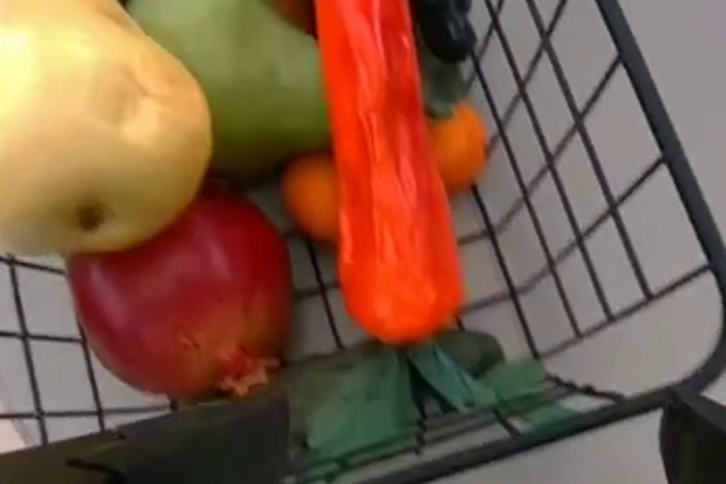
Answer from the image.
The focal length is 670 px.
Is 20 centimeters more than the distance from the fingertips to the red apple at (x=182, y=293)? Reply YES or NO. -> YES
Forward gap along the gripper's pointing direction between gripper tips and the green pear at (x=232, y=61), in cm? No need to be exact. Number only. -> 15
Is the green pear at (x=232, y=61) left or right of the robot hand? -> left
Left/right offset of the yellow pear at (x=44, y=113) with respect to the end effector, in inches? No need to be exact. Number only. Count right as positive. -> -4
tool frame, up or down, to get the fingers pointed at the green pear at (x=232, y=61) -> up
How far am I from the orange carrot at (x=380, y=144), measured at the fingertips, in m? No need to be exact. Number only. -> 0.13
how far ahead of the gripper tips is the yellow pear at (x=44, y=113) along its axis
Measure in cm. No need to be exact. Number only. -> 8
